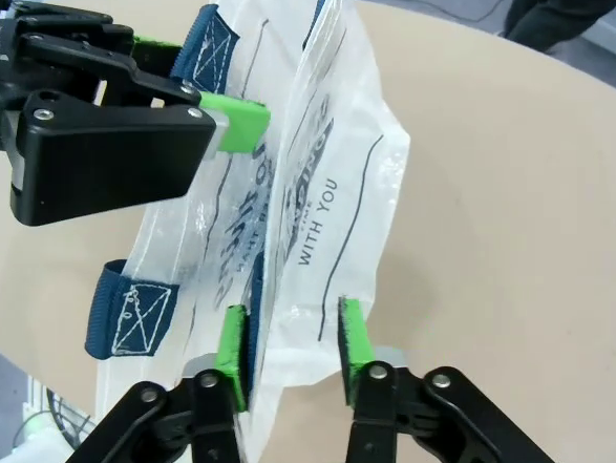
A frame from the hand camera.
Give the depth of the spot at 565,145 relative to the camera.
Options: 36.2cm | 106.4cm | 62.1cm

36.2cm

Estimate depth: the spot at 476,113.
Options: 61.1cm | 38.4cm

38.4cm

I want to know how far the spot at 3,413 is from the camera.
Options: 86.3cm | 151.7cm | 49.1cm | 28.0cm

151.7cm

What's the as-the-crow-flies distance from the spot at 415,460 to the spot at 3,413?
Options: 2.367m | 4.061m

2.367m

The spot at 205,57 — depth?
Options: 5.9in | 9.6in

5.9in

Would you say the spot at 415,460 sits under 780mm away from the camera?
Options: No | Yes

Yes

